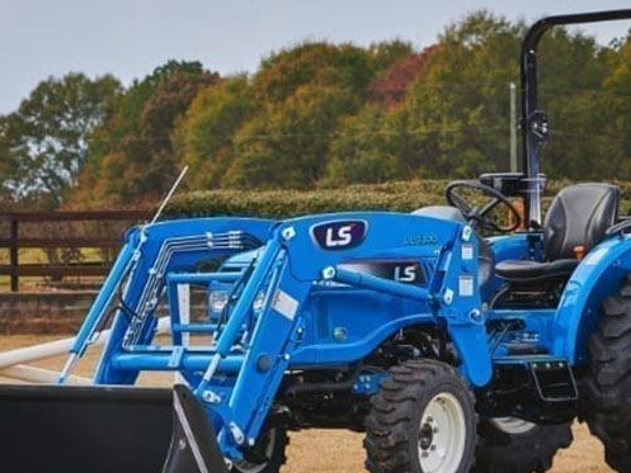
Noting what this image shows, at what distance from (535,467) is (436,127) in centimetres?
5539

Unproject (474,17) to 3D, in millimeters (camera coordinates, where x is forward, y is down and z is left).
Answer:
(74058, -7443, -5380)

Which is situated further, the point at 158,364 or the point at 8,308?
the point at 8,308

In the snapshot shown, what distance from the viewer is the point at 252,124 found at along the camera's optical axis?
75.1 m

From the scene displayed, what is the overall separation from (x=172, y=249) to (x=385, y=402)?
63.8 inches

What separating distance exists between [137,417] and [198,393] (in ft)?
1.05

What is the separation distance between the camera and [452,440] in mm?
11229

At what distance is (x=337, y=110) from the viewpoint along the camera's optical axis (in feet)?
245

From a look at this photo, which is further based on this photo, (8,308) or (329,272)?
(8,308)

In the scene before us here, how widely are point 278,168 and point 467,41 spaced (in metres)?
7.70

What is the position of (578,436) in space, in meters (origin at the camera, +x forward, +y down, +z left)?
(17.18, 1.59, -2.08)

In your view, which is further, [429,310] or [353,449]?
[353,449]

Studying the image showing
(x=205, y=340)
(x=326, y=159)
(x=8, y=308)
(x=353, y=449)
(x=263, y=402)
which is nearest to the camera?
(x=263, y=402)

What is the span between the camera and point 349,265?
11.4m

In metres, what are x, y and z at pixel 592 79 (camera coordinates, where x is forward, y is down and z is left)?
(68.65, -4.95, -8.71)

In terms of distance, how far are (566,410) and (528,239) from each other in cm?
131

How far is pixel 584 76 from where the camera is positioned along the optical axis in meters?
68.8

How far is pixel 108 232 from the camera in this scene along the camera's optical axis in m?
36.6

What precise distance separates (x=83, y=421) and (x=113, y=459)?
10.0 inches

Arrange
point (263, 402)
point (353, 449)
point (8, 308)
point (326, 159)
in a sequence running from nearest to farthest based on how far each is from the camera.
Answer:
point (263, 402) → point (353, 449) → point (8, 308) → point (326, 159)

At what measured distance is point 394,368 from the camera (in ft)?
36.3

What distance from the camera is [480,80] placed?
69930 mm

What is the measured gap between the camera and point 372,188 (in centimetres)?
3815
